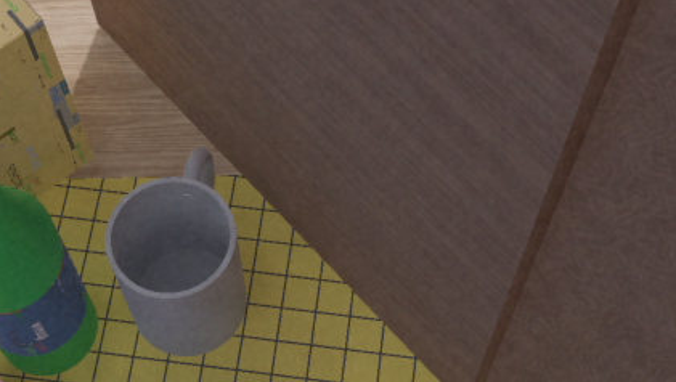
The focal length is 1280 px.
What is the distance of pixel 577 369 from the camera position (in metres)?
0.600

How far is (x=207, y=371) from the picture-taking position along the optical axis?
2.482 feet

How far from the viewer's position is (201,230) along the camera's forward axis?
752mm

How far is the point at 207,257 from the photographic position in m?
0.781

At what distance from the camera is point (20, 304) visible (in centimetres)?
64.5

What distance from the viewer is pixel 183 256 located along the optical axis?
2.564 feet

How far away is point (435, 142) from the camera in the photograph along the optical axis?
0.519 m
